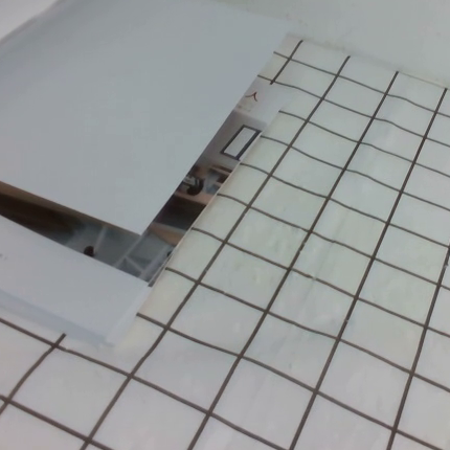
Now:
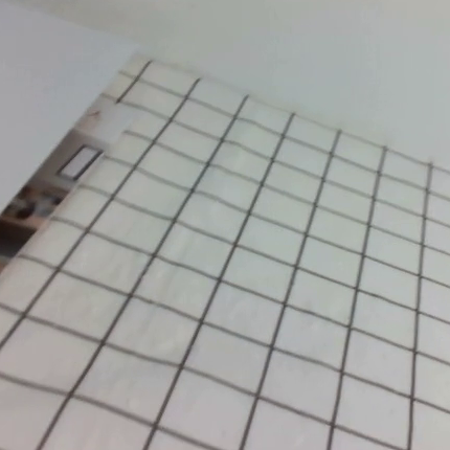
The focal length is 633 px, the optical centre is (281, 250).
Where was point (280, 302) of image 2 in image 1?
[434, 283]
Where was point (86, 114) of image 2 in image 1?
[245, 96]
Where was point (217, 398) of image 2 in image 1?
[373, 371]
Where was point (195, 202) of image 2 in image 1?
[347, 180]
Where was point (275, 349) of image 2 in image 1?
[430, 328]
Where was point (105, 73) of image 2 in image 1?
[265, 55]
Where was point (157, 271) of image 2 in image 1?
[313, 247]
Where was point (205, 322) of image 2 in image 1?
[360, 299]
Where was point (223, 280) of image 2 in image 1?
[376, 258]
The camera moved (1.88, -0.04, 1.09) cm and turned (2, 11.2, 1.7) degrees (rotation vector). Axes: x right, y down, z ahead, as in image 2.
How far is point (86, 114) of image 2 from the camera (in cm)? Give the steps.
In image 1: (245, 96)
Lens distortion: small
With the camera's turn undone = (245, 96) rotated by (-2, -11.2, -1.7) degrees = (114, 118)
Parallax in x = 114 − 86 = 28 px
Pixels from centre = 114 − 281 = -167 px
Depth = (focal length × move right − pixels from centre × move ahead) ÷ parallax = (633 × 1.88 − (-167) × 1.09) ÷ 28 = (1190.04 − (-182.03)) ÷ 28 = 1372.07 ÷ 28 = 49.0 cm
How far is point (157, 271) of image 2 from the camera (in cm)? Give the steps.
In image 1: (313, 247)
Lens distortion: small
With the camera's turn undone = (313, 247) rotated by (-2, -11.2, -1.7) degrees = (189, 270)
Parallax in x = 189 − 157 = 32 px
Pixels from centre = 189 − 281 = -92 px
Depth = (focal length × move right − pixels from centre × move ahead) ÷ parallax = (633 × 1.88 − (-92) × 1.09) ÷ 32 = (1190.04 − (-100.28)) ÷ 32 = 1290.32 ÷ 32 = 40.3 cm
